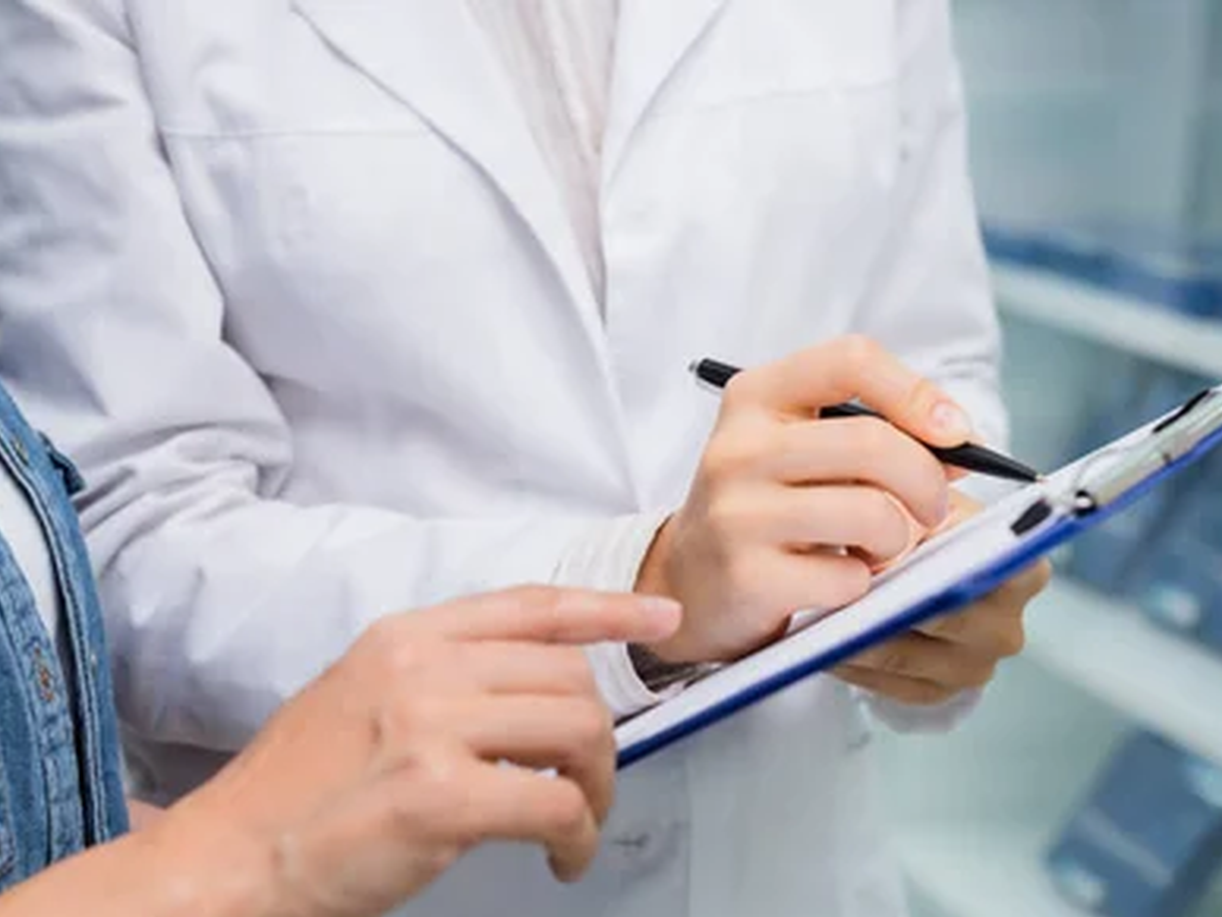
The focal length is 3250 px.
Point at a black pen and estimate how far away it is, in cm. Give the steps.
Position in the image: (940, 455)
Edges: (691, 367), (1040, 480)
Span in pixels = √((1040 - 691)² + (480 - 367)²) = 367 px
True span ≈ 12.7 cm
Distance = focal length · true span / span in pixels = 3250 · 12.7 / 367 = 112.5 cm
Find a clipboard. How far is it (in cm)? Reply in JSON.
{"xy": [990, 543], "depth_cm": 101.9}
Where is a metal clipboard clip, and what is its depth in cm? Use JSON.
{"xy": [1157, 449], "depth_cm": 99.6}
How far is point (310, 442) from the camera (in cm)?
132.2
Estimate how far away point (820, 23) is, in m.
1.329
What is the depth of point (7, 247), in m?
1.277
